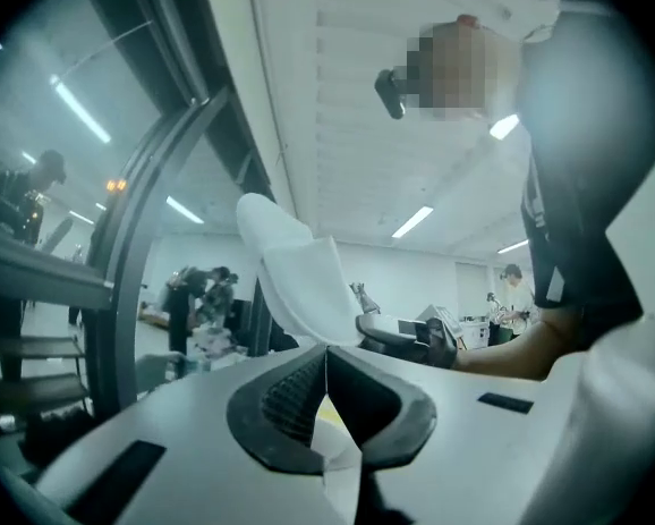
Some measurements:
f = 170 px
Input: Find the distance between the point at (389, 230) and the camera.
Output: about 365.8 centimetres
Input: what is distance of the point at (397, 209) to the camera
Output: about 287.9 centimetres
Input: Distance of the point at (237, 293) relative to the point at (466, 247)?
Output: about 610.7 centimetres
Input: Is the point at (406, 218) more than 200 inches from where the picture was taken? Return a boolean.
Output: false
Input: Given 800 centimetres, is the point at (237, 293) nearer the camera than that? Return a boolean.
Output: true
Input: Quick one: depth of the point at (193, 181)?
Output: about 237.7 centimetres
